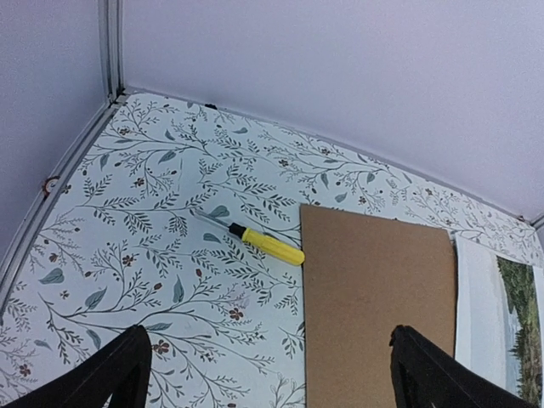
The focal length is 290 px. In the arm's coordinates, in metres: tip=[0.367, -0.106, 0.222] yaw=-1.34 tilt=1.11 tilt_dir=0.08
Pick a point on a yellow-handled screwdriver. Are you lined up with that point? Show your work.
Yellow-handled screwdriver: at (265, 242)
Going straight down, the gripper lands at: (209, 369)
Gap right in the picture ~ 0.054 m
Gap up in the picture ~ 0.153 m
Picture right, in the arm's axes = (cos(yaw), sin(yaw)) = (cos(-1.34), sin(-1.34)) = (0.229, -0.973)
Picture up, in the arm's axes = (-sin(yaw), cos(yaw)) = (0.973, 0.229)
Move = gap right * picture right + gap up * picture up = 0.054 * (0.229, -0.973) + 0.153 * (0.973, 0.229) = (0.161, -0.018) m
New position = tip + move = (0.367, -0.106) + (0.161, -0.018) = (0.528, -0.124) m
Length of the move = sqrt(0.161**2 + (-0.018)**2) = 0.162 m
Lined up (within 0.02 m)? 0.162 >= 0.02, so no
